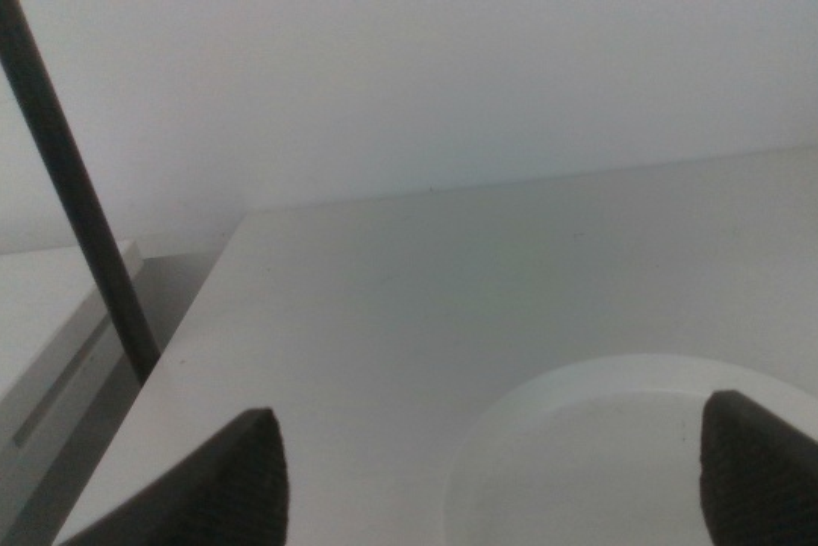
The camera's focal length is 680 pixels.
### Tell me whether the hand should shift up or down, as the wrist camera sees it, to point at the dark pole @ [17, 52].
Up, as the camera sees it.

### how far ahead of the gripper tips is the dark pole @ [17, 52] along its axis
About 0.277 m along the axis.

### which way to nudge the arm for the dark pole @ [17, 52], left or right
I'm going with left.

